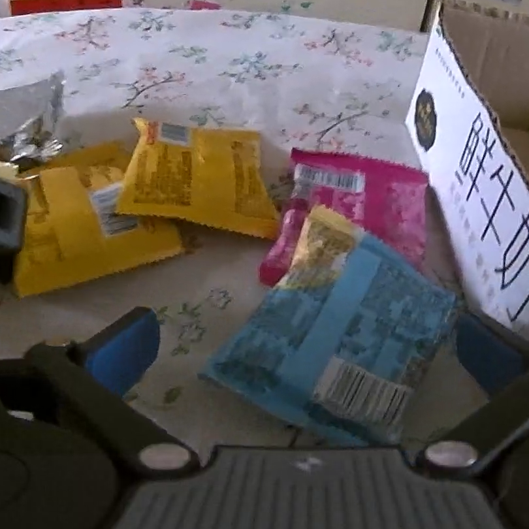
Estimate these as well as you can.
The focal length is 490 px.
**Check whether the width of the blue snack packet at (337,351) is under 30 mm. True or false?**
False.

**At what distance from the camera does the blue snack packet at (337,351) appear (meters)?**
0.154 m.

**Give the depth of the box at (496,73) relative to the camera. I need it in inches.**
10.7 in.

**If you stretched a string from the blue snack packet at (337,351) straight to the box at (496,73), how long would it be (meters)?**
0.201 m.

